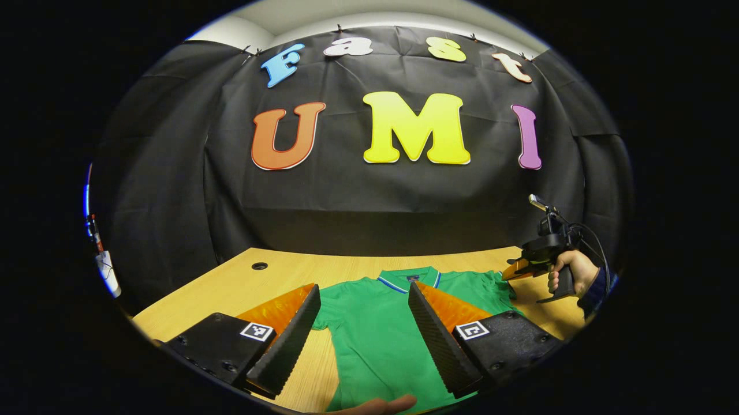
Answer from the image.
Length of the straight line joining the green polo shirt at 375,328 and the spot at pixel 302,171? Measure in inches.
around 20.5 inches
Which one's further back, the green polo shirt at 375,328 or the wooden table at 231,288?
the wooden table
From where this photo was taken, how far away is the spot at pixel 302,171? Measure in inches.
around 21.5 inches
What's the z-distance of the spot at pixel 296,142 from the camera? Measure in inches.
around 21.5 inches
